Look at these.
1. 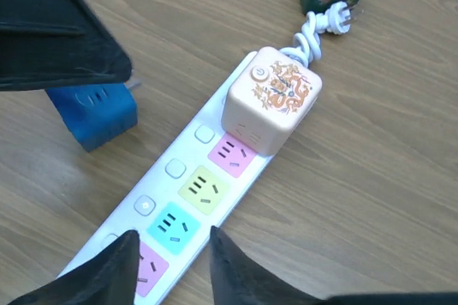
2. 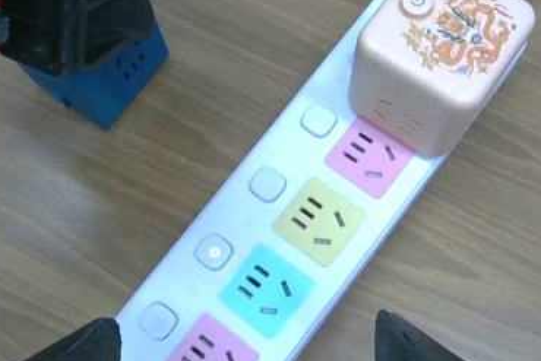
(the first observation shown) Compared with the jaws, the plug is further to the left in the image.
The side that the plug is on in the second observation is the right.
